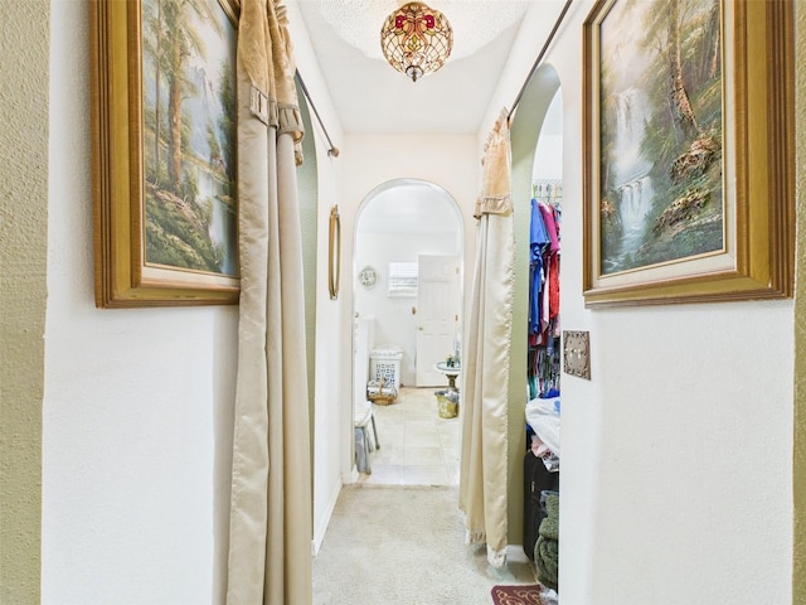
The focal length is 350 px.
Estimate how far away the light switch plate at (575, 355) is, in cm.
101.3
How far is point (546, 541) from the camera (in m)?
1.420
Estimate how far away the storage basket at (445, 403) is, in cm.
405.9
